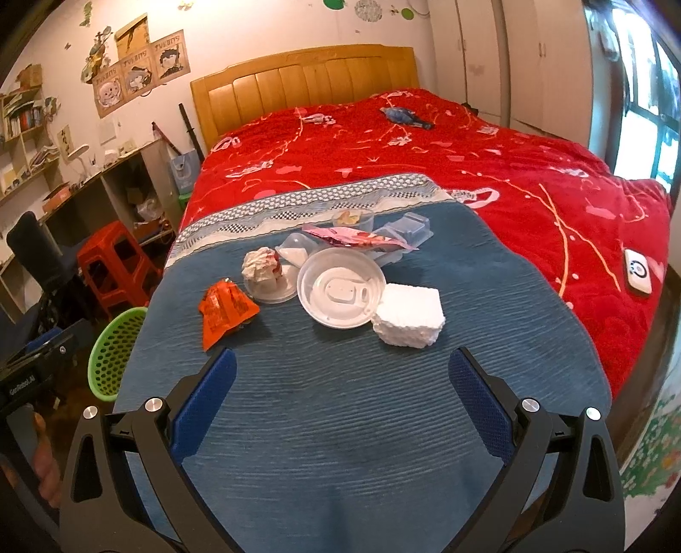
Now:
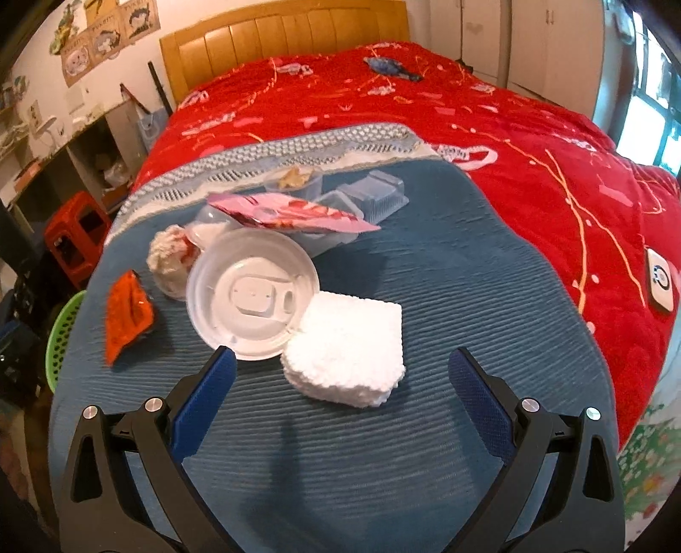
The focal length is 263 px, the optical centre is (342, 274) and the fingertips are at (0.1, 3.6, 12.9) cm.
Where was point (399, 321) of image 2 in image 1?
[438, 298]
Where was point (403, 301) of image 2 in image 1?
[438, 289]
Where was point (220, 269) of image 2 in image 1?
[316, 275]
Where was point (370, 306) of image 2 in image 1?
[419, 290]
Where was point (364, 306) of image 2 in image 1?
[416, 291]
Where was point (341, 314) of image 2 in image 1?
[404, 295]
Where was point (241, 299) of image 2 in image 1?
[334, 292]
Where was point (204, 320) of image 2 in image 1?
[310, 306]
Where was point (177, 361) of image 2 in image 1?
[276, 342]
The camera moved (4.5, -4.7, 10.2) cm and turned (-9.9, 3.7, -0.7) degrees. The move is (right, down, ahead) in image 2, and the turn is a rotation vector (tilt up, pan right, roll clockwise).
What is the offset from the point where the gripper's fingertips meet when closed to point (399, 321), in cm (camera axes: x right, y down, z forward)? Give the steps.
Match in image 1: (438, 298)
Lens distortion: small
Without the rotation = (438, 298) rotated by (9.9, -3.7, 0.7) degrees = (419, 253)
Parallax in y = 253 - 321 = -68 px
Pixels from centre = 253 - 274 = -21 px
Depth = (focal length * move down - pixels from centre * move ahead) / parallax = (263 * (-4.7) - (-21) * 10.2) / (-68) = (-1236.1 - (-214.2)) / (-68) = -1021.9 / (-68) = 15.0 cm
Right of the camera ~ 3.4 cm
Down from the camera ~ 2.8 cm
From the fingertips = (right, down, depth) - fingertips = (3.4, 2.8, 15.0) - (0.1, 3.6, 12.9) = (3.3, -0.8, 2.1) cm
Between the fingers? no
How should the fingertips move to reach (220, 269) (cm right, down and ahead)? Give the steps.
Match in image 1: (316, 275)
Lens distortion: too large to triangulate
Depth ~ 18.3 cm
Right of the camera ~ -9.2 cm
Down from the camera ~ -0.4 cm
From the fingertips = (right, down, depth) - fingertips = (-9.2, -0.4, 18.3) - (0.1, 3.6, 12.9) = (-9.3, -4.0, 5.4) cm
Between the fingers? no
